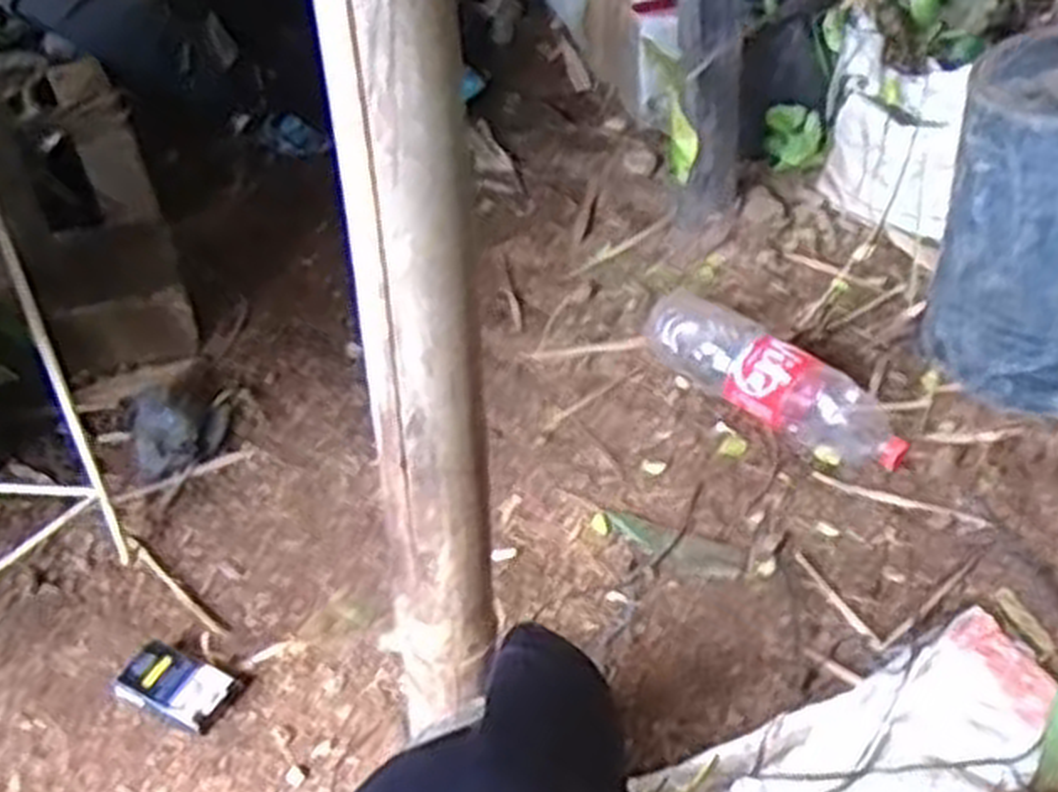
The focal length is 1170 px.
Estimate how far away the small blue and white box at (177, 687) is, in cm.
99.5
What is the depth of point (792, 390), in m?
1.22
